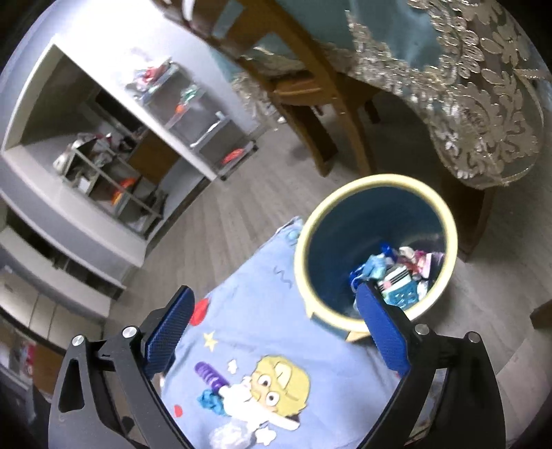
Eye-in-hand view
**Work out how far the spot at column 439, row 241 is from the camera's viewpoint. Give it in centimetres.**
27.4 cm

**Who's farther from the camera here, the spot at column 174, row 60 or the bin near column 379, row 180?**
the spot at column 174, row 60

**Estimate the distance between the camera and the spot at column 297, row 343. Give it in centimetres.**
29.6 cm

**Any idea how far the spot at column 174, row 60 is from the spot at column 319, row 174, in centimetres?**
122.7 cm

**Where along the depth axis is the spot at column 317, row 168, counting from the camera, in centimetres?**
82.8 cm

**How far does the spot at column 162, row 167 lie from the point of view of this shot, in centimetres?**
297.4 cm

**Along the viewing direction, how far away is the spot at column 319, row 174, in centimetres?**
86.7 cm

